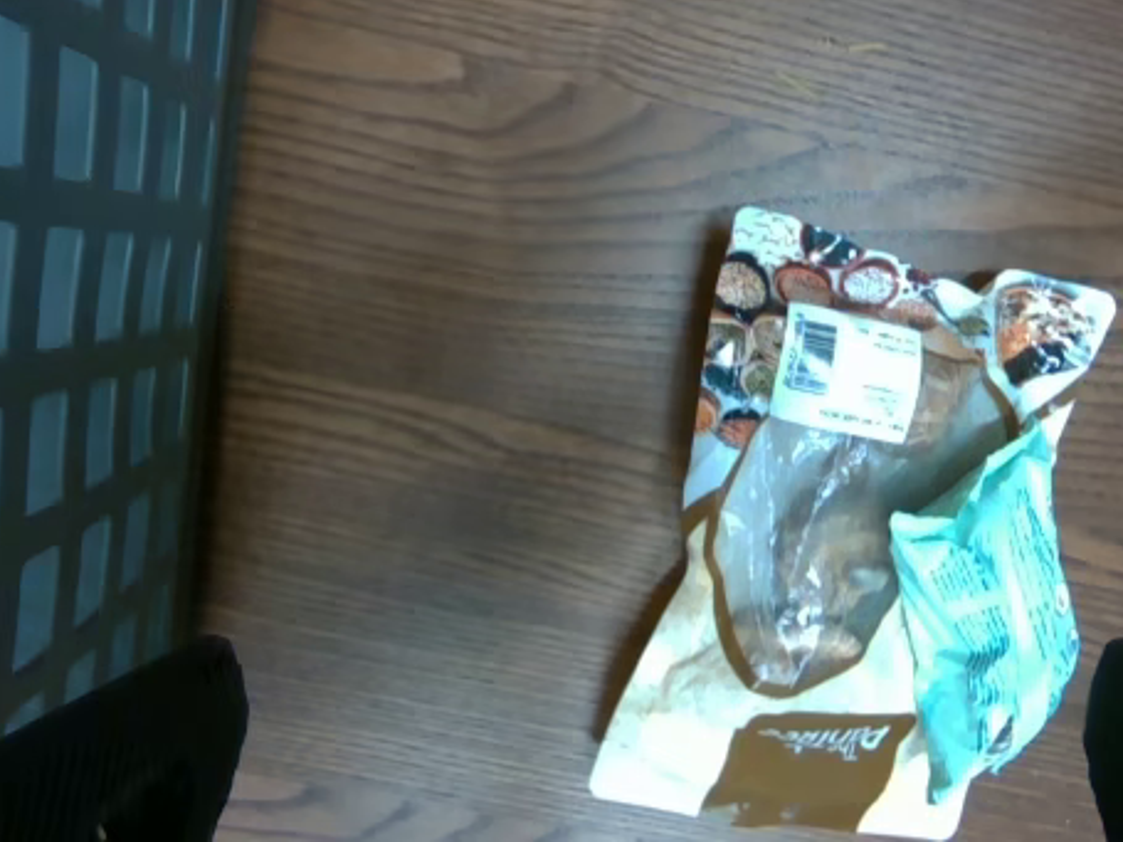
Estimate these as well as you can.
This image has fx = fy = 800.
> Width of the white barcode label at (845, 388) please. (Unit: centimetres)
~4.9 centimeters.
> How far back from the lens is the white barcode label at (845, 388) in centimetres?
~27.4 centimeters.
